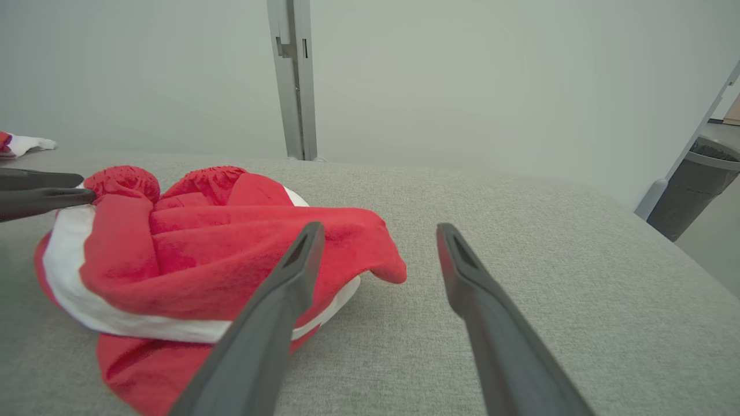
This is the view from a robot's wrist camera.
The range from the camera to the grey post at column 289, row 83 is 630 mm.
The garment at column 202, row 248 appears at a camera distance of 159 mm.
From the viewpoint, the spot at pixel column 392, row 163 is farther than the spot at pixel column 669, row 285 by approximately 481 mm.
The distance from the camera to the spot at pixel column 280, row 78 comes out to 624 mm.
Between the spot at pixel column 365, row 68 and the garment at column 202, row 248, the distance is 560 mm.
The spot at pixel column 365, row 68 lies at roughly 609 mm from the camera.
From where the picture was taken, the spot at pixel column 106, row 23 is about 559 mm away.
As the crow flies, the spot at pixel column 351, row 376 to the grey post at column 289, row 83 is 618 mm.
